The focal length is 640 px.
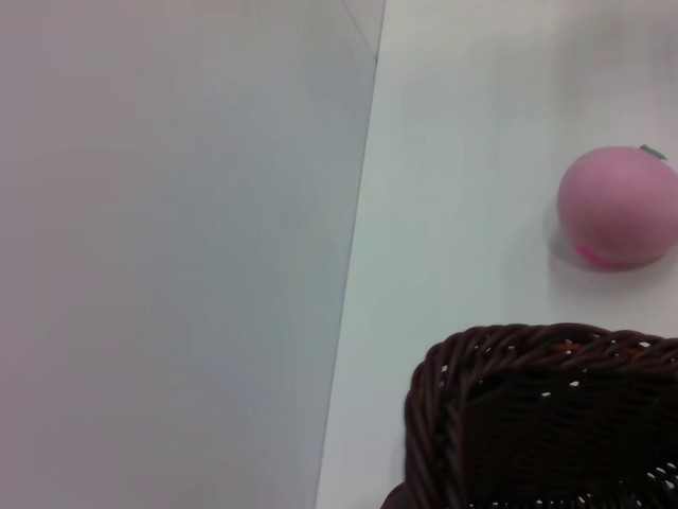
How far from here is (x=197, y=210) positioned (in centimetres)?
31.4

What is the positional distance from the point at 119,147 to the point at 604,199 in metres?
0.231

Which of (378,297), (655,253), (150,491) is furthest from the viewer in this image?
(378,297)

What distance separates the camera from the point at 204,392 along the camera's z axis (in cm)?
29.9

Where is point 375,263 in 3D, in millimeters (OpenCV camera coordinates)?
(30, 4, 445)

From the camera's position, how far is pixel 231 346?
32.3 cm

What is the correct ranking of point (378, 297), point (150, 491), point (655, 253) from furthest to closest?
point (378, 297) → point (655, 253) → point (150, 491)

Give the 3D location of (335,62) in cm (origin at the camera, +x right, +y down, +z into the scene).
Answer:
(0.2, -14.1, 46.7)

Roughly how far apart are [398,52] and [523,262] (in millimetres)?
227

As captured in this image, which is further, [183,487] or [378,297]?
[378,297]

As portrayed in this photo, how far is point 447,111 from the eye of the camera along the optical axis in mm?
477

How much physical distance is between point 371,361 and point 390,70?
247 mm

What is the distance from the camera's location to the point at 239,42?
0.361 meters

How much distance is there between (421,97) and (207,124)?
0.726 feet

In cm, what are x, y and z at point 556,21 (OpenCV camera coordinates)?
(16.2, -17.0, 46.9)

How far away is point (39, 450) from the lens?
0.731ft

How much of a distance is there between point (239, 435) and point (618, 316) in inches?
8.33

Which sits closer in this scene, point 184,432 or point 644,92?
point 184,432

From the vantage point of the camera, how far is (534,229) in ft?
1.318

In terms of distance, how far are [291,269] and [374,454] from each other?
119mm

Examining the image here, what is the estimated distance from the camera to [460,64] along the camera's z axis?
49.3 centimetres

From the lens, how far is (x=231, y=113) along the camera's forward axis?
0.346 metres

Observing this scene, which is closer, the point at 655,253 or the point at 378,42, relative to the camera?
the point at 655,253
